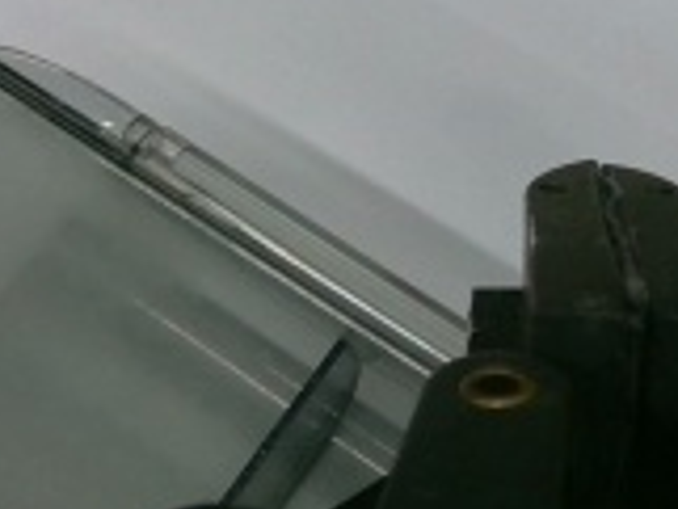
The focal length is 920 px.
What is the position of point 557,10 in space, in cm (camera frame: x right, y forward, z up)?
(4.2, 17.1, 4.7)

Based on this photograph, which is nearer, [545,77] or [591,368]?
[591,368]

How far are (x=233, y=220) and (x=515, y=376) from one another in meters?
0.10

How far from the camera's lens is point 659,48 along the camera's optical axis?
165 millimetres

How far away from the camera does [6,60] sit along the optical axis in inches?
7.28

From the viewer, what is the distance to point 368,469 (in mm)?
147

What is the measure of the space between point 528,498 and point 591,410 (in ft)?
0.07

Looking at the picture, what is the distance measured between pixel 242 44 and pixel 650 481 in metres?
0.12

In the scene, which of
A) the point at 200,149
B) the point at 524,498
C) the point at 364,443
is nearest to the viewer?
the point at 524,498

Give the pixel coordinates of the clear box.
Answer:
[27, 380]

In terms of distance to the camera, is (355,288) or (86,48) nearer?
(355,288)

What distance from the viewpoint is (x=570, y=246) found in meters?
0.09

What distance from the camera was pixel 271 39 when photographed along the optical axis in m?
0.18

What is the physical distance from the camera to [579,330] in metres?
0.08

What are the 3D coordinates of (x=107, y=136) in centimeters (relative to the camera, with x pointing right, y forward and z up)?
(-4.1, 17.6, 2.2)

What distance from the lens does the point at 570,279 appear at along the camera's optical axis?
84mm

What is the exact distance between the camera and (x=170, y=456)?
0.15 metres

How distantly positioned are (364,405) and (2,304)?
6.4cm
